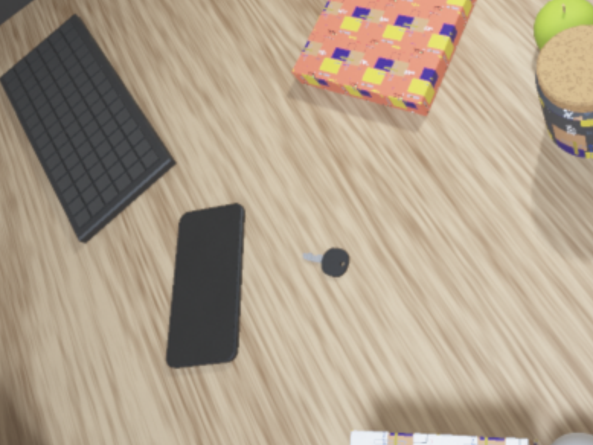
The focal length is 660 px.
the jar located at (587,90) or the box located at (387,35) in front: The jar.
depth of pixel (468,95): 0.614 meters.
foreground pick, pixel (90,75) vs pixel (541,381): Pixel (541,381).
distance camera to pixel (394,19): 0.647 meters.
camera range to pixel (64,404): 0.710 meters.
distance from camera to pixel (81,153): 0.790 meters.
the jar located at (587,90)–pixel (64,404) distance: 0.571 meters.
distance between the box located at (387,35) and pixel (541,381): 0.355 meters.
